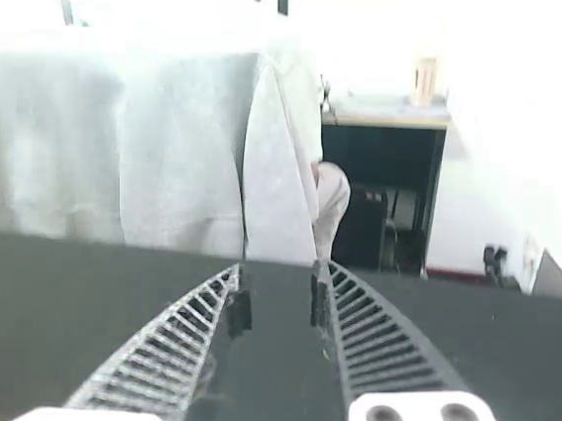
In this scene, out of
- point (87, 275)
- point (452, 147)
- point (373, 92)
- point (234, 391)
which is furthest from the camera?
point (373, 92)

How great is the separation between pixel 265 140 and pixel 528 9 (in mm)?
1010

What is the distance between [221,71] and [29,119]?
35.1cm

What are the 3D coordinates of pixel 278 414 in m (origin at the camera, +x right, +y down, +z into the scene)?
(-0.002, 0.134, 0.298)

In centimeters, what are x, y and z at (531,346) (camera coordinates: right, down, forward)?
(19.8, 10.7, 35.7)

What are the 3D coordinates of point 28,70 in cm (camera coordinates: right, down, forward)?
(-39.6, -21.9, 70.3)

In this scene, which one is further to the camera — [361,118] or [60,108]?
[361,118]

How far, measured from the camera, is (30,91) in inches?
28.32

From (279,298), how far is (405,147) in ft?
4.587

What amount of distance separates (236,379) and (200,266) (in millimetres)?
170

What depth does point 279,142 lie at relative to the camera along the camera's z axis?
2.075 ft

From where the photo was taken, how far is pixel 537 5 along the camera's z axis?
117.2 centimetres

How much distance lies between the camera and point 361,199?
50.10 inches

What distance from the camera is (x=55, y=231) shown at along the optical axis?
0.798 m

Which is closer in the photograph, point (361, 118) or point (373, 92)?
point (361, 118)

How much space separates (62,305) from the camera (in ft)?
1.361

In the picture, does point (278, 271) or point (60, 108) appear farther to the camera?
point (60, 108)

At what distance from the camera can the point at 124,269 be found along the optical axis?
18.53 inches

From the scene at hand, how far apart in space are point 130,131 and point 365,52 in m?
1.526

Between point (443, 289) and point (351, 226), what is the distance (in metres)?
0.877

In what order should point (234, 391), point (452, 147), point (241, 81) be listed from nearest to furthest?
point (234, 391) → point (241, 81) → point (452, 147)

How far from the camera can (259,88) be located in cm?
62.3

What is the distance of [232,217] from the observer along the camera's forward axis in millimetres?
685
